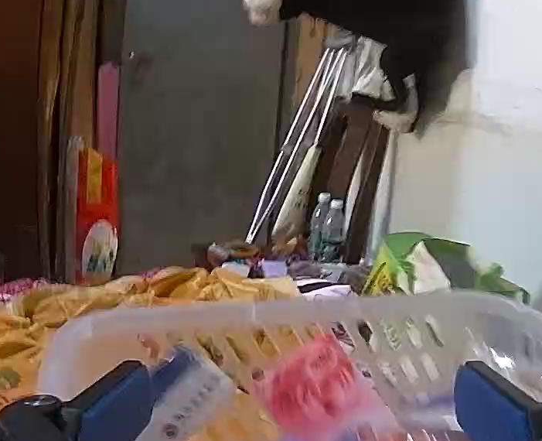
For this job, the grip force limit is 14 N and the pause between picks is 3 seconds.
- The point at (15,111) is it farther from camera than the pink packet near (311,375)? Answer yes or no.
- Yes.
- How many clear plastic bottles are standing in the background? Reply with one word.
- Two
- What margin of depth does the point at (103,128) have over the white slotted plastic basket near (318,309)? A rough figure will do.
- Roughly 2.2m.
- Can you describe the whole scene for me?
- A pale slotted plastic container holding a few packets sits in front of the camera, with dark blue gripper tips at both sides. Behind it are yellow patterned fabric, assorted household clutter and some metal poles leaning near a wall. Something dark and blurry hangs at the top of the view.
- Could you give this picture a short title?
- Basket in a cluttered room
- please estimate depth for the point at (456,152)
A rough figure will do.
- The camera is 1.3m from the point at (456,152).
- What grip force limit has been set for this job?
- 14 N
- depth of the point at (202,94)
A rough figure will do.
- It's 2.6m away.
